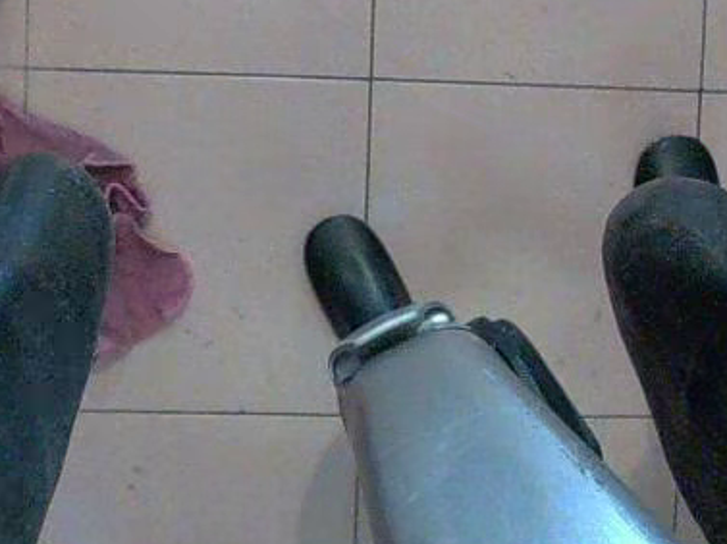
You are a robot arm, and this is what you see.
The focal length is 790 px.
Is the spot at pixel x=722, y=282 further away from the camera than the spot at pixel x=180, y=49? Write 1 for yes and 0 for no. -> 0
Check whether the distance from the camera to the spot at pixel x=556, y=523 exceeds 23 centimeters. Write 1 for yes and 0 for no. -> 0
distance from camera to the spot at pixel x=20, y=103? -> Approx. 63.0 centimeters.
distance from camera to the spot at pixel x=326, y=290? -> Approx. 66.1 centimeters.
